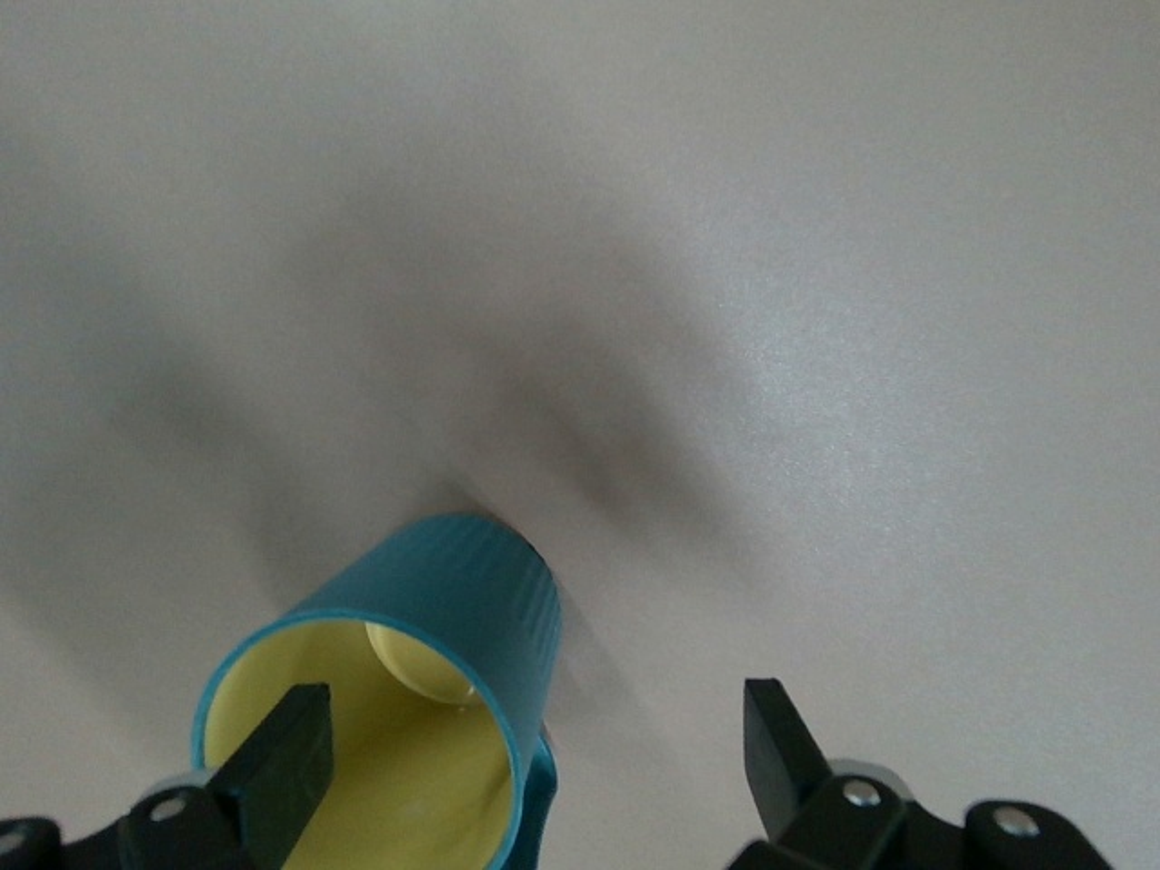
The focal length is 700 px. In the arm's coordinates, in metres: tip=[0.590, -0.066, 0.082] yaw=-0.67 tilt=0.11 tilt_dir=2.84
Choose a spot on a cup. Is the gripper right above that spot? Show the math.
Cup: at (432, 638)
Where the gripper would land: (574, 576)
Offset right in the image ~ -0.023 m
Offset up in the image ~ 0.015 m (measured parallel to the ground, though from here the point appears below the landing spot)
Image right, in the arm's axes = (cos(yaw), sin(yaw)) = (cos(-0.67), sin(-0.67)) = (0.784, -0.621)
Image up, in the arm's axes = (-sin(yaw), cos(yaw)) = (0.621, 0.784)
Move = offset right * image right + offset up * image up = -0.023 * (0.784, -0.621) + 0.015 * (0.621, 0.784) = (-0.009, 0.026) m
Target = tip + move = (0.590, -0.066) + (-0.009, 0.026) = (0.581, -0.040) m
Length of the move = sqrt((-0.009)**2 + 0.026**2) = 0.028 m
Lined up (within 0.02 m)? 0.028 >= 0.02, so no
